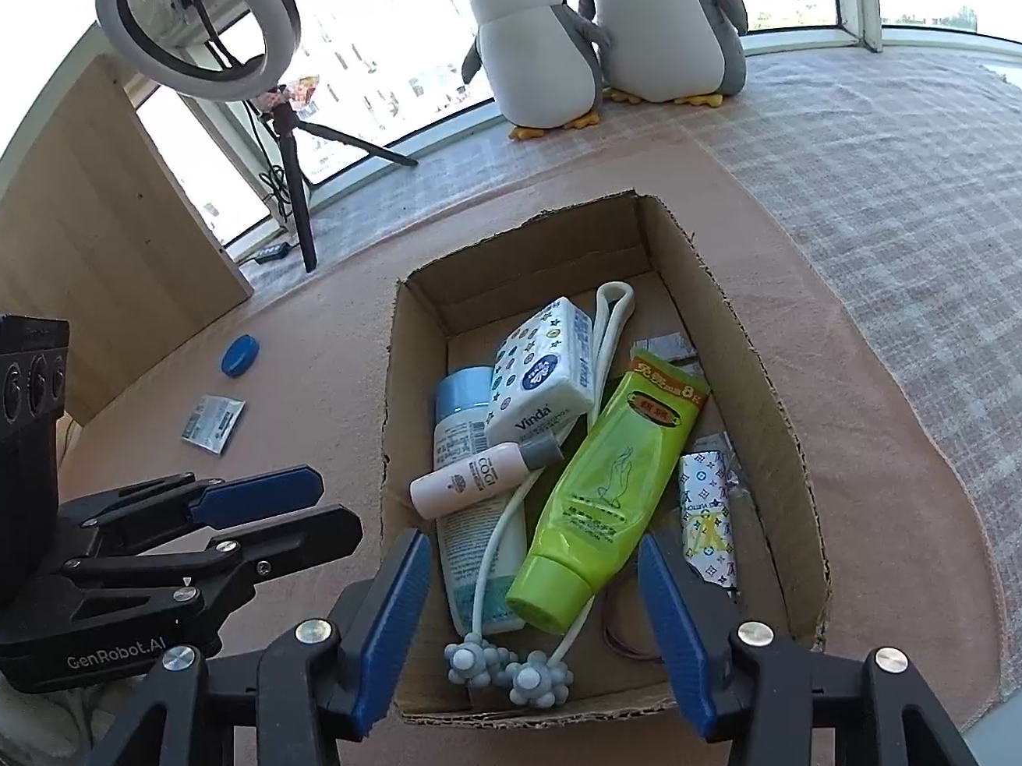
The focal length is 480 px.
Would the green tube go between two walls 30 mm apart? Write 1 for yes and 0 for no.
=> 0
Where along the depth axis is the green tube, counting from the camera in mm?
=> 192
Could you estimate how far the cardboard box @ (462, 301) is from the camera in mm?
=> 317
